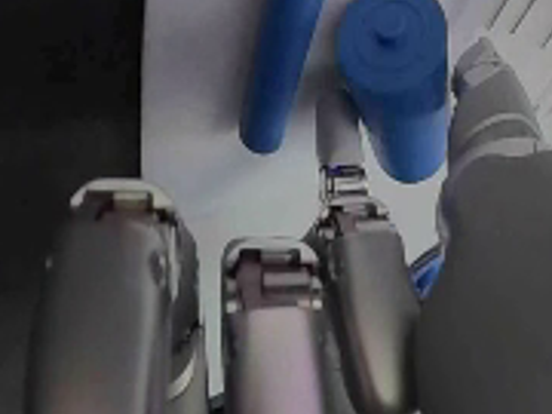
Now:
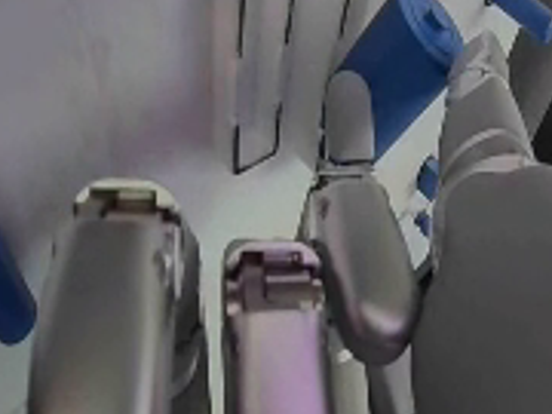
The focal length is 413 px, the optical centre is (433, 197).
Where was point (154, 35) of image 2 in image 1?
out of view
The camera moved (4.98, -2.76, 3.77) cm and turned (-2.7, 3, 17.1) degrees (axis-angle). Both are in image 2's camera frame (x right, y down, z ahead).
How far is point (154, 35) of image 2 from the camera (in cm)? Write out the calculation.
In image 1: out of view, so can't triangulate
Estimated depth ≈ 9.2 cm
